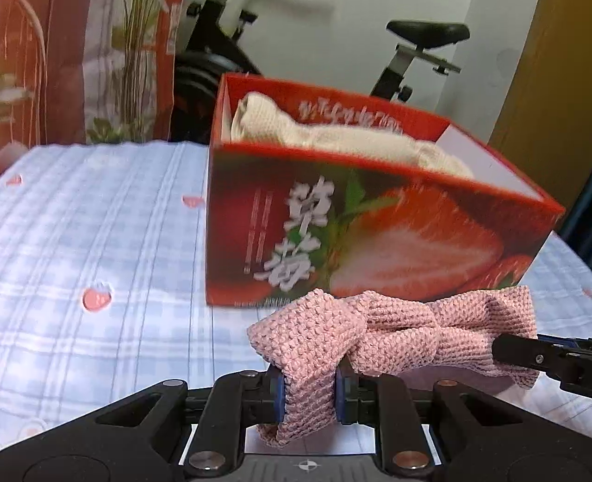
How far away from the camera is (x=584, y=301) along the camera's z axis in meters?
0.361

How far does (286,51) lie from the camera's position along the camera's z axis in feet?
3.808

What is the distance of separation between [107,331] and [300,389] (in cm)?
16.2

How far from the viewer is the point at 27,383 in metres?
0.162

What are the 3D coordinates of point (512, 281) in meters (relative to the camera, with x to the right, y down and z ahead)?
(0.217, 0.036, 0.297)

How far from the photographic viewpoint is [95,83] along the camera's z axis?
568mm

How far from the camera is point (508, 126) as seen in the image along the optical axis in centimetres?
66.7

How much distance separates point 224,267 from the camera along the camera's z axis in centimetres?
23.0

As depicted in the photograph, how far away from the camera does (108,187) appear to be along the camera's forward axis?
0.362m

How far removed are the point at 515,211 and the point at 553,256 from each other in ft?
1.040

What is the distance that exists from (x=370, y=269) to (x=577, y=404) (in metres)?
0.249

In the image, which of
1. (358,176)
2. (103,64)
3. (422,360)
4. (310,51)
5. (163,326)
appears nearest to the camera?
(422,360)

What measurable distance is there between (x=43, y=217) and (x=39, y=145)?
287 millimetres

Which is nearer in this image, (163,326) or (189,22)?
(163,326)

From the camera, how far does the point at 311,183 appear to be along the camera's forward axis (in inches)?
7.94

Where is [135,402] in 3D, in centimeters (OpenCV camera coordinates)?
(-4.4, 4.2, 7.9)

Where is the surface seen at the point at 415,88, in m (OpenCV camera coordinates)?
(0.450, -0.598, 1.189)

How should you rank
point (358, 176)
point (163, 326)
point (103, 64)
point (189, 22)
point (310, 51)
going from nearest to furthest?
1. point (358, 176)
2. point (163, 326)
3. point (103, 64)
4. point (189, 22)
5. point (310, 51)

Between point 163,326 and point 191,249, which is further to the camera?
point 191,249

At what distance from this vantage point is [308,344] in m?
0.135

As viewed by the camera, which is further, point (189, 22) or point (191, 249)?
point (189, 22)

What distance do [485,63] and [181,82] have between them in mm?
954

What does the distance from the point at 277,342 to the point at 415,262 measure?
6.25 inches
